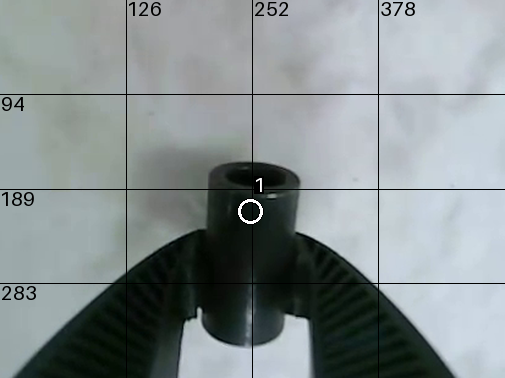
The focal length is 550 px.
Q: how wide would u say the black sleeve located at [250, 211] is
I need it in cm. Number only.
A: 1.7
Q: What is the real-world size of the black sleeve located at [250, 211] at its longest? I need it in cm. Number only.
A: 3.9
